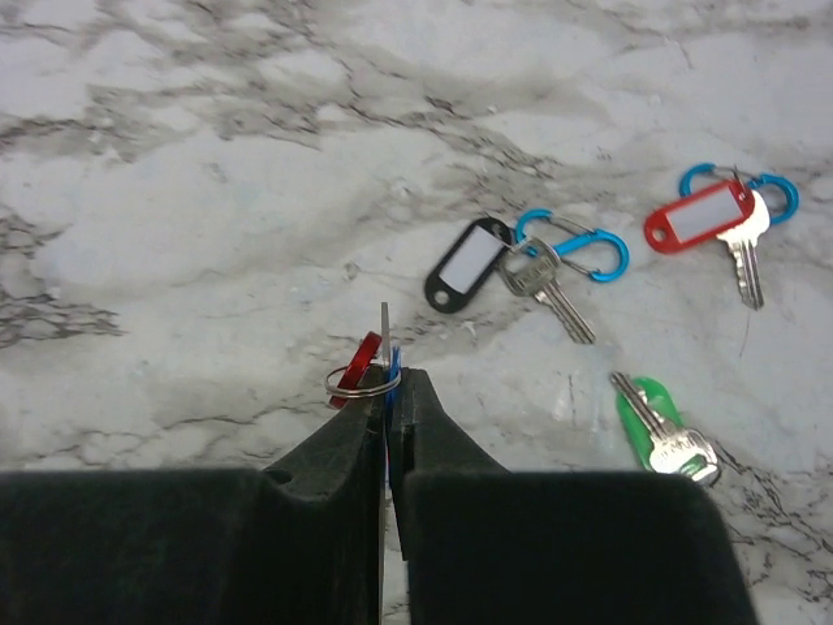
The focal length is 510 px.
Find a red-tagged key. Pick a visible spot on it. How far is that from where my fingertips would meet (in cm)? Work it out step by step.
Where the fingertips would meet: pixel (395, 378), depth: about 14.9 cm
Red-tagged key: pixel (693, 220), depth: about 22.8 cm
Ahead = object depth - fingertip depth = 22.8 - 14.9 = 7.9 cm
Right of the fingertips: about 13.0 cm
Down from the fingertips: about -6.1 cm
Distance = sqrt(ahead^2 + right^2 + down^2) = sqrt(7.9^2 + 13.0^2 + (-6.1)^2) = 16.4 cm
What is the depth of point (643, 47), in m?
0.253
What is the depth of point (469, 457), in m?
0.082
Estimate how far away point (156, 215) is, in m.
0.233
